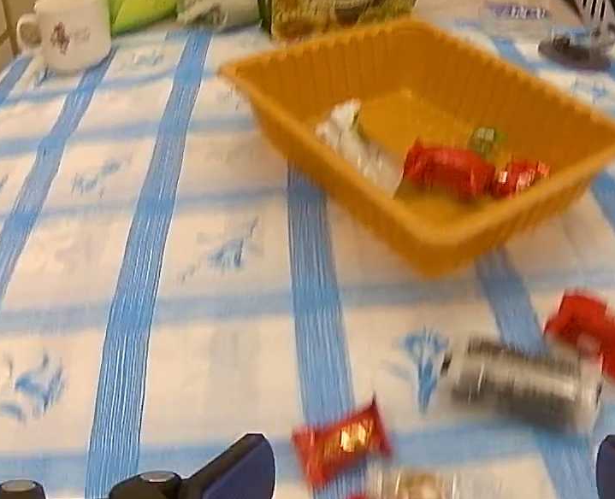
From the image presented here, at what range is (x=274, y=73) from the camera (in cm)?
52.6

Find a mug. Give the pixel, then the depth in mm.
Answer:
[65,27], 639 mm

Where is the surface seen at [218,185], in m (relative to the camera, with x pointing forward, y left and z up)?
(0.497, 0.070, 0.050)

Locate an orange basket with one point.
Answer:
[591,181]

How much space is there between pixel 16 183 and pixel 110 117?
0.117m

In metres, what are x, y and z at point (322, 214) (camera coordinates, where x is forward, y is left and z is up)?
(0.461, -0.010, 0.025)

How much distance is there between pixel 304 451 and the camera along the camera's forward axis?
0.309 metres

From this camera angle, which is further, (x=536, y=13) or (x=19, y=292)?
(x=536, y=13)

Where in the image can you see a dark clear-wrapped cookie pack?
[523, 382]

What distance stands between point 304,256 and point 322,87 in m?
0.197

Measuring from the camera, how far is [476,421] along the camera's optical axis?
0.323m

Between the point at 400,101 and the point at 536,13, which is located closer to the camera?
the point at 400,101

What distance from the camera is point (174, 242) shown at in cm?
44.8

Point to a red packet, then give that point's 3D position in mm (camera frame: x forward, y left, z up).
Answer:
[597, 337], at (338, -166, -50)

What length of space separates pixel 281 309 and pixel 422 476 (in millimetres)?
145

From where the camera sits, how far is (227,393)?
0.347 metres

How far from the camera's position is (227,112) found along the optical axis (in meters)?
0.583

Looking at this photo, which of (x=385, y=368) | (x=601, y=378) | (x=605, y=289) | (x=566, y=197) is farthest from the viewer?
(x=566, y=197)

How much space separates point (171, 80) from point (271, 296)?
339mm

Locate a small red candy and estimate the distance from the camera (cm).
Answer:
(340,439), 30.3 cm

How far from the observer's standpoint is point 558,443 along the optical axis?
0.308m

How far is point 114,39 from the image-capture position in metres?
0.752
